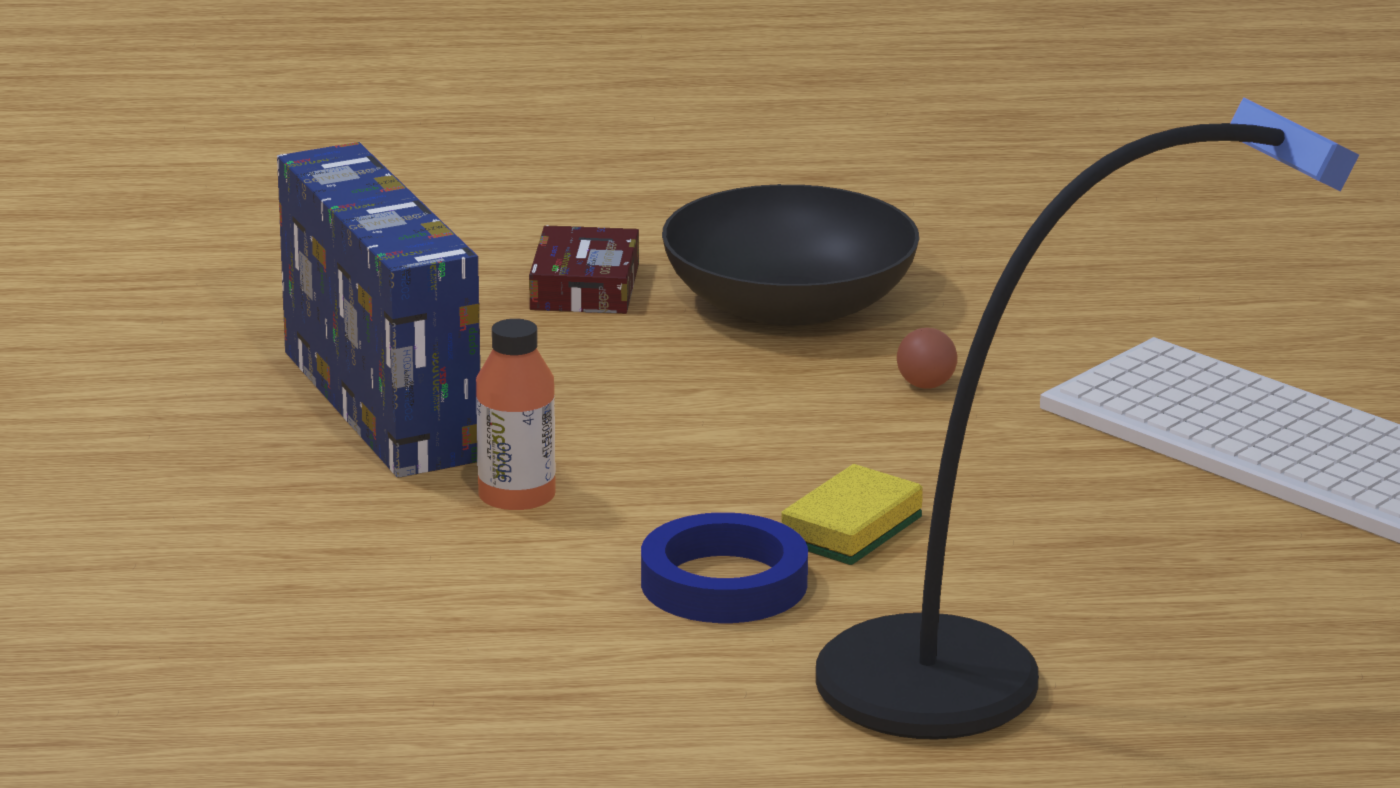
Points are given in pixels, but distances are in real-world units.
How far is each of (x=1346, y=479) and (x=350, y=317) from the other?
0.680 m

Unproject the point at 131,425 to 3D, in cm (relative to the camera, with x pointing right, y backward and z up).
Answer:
(-39.3, -290.4, -2.2)

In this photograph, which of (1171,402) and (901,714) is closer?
(901,714)

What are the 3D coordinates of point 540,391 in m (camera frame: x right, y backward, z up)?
(-0.105, -2.761, 0.002)

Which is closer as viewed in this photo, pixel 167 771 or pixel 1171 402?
pixel 167 771

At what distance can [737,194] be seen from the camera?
10.337 ft

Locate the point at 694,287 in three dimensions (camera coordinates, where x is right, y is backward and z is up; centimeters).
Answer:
(-0.4, -303.7, 7.7)

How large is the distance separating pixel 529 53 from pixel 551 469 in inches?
32.97

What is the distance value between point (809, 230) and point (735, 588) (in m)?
0.573

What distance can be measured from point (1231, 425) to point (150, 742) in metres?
0.802

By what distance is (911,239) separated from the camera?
3087mm

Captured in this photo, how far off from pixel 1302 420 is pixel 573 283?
1.798 feet

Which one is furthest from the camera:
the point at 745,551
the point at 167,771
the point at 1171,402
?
the point at 1171,402

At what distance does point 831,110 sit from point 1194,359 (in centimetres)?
57.2

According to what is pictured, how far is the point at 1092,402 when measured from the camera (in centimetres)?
291.0

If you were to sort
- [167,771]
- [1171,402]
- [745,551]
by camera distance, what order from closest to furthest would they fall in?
1. [167,771]
2. [745,551]
3. [1171,402]

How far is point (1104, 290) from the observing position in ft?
10.235

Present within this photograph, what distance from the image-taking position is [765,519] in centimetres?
272.7

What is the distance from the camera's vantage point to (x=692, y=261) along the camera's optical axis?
10.201 feet

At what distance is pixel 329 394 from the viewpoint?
115.52 inches

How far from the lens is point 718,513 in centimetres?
273.5

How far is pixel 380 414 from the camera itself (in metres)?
2.839
